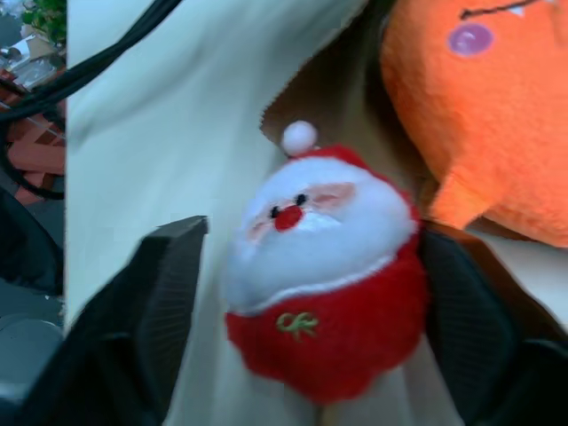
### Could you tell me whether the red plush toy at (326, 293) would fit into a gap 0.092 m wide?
yes

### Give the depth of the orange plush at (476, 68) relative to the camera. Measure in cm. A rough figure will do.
9 cm

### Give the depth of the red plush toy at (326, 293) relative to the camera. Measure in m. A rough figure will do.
0.08 m

